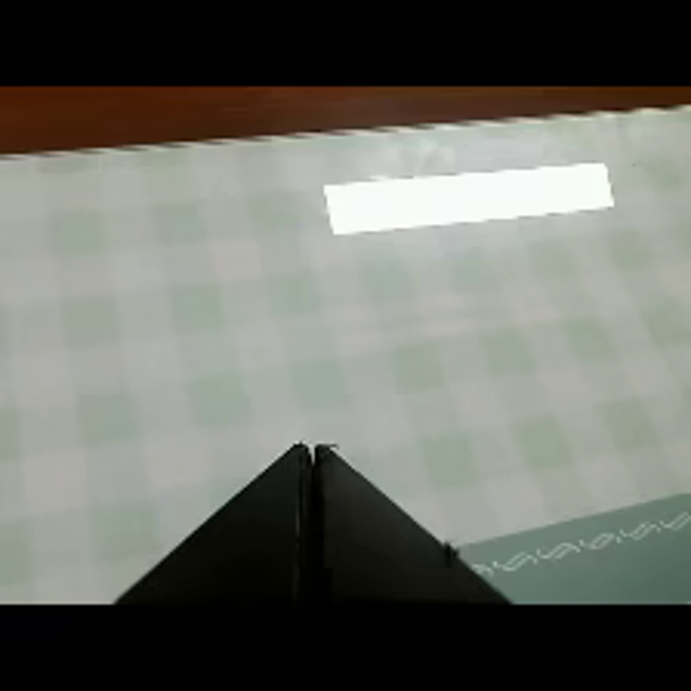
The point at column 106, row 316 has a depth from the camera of 54.3 centimetres.
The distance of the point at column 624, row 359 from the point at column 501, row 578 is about 21.9 centimetres.
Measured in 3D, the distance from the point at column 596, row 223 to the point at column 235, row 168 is 32.7 centimetres.
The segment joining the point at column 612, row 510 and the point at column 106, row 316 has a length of 39.7 centimetres.
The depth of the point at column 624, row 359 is 60.7 centimetres.
